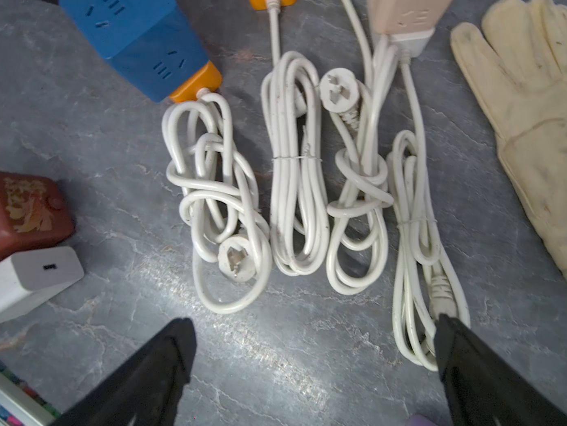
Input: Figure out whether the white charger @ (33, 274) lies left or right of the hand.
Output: That's left.
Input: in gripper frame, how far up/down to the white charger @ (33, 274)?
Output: Move 65 mm down.
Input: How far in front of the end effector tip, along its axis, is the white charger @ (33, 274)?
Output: About 94 mm, forward only.
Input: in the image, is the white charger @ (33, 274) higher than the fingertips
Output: Yes.
